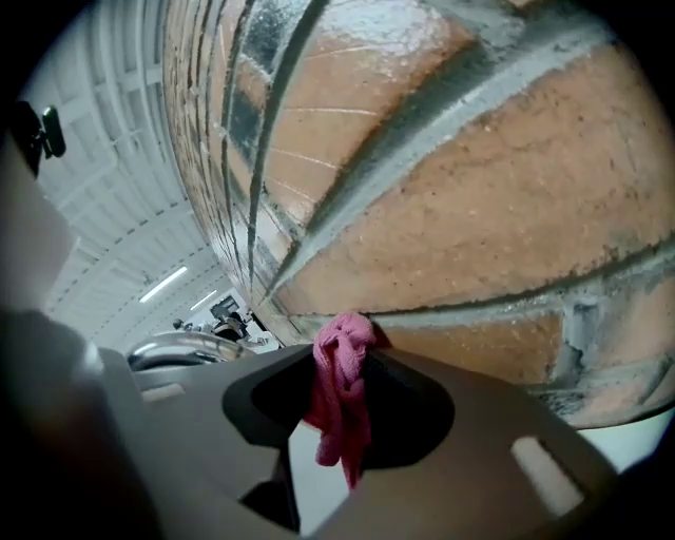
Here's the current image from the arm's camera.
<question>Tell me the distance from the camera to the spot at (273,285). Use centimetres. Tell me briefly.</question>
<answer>Around 24.7 centimetres.</answer>
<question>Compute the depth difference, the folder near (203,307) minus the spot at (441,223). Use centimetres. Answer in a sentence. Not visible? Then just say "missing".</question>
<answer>missing</answer>
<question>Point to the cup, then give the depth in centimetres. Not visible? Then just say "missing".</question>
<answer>missing</answer>
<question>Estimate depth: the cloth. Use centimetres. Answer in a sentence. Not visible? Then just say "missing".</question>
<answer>It's roughly 7.9 centimetres from the lens.</answer>
